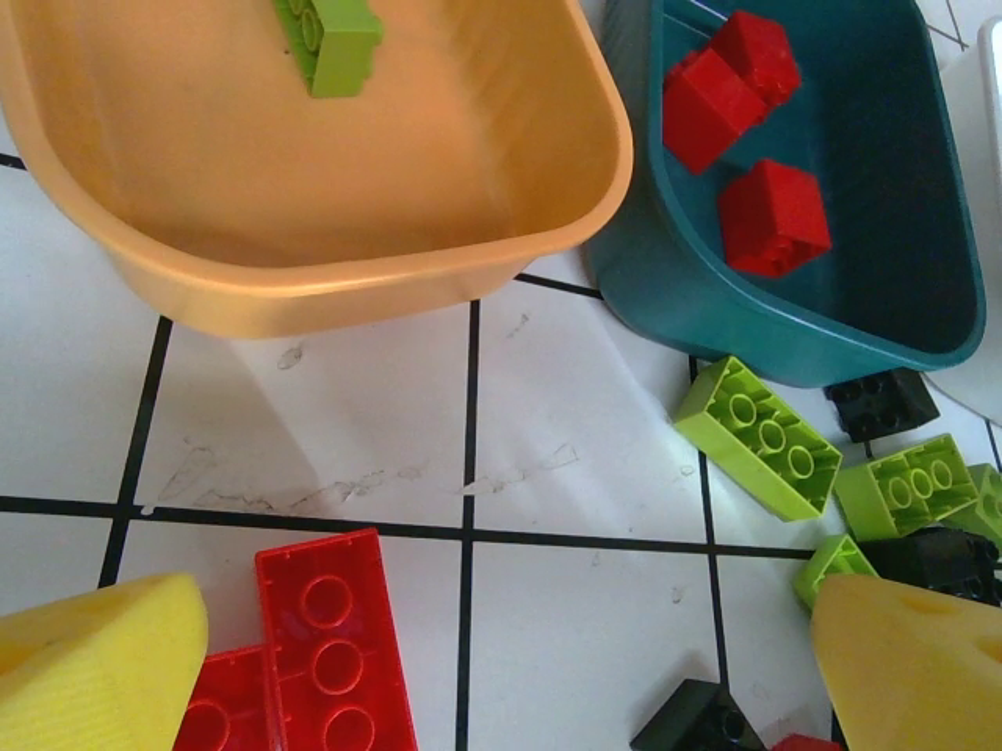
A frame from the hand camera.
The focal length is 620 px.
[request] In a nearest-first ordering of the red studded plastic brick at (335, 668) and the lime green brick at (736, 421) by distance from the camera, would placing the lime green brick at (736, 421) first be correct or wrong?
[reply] Wrong
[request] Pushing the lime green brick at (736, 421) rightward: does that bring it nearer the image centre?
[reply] No
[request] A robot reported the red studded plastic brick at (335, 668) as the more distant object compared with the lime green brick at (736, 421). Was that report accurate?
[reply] No
